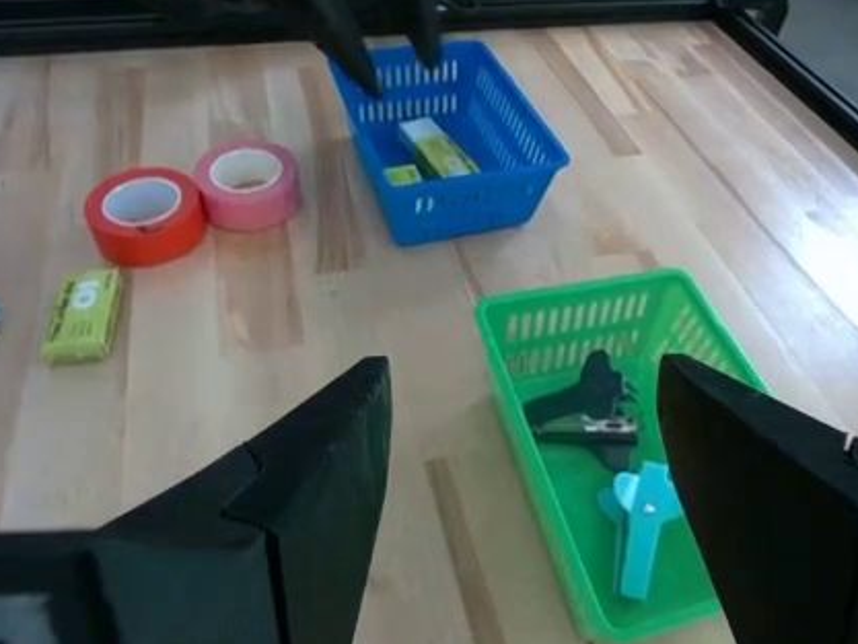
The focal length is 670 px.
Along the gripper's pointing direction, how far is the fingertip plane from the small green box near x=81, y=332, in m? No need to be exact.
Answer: 0.20
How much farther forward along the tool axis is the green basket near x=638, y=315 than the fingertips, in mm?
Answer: 222
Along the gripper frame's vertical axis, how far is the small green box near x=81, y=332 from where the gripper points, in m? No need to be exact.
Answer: 0.08 down
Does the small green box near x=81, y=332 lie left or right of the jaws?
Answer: left
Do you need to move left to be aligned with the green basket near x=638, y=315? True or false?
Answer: false
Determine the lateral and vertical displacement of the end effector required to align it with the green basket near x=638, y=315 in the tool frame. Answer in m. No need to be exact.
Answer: 0.07 right and 0.08 down
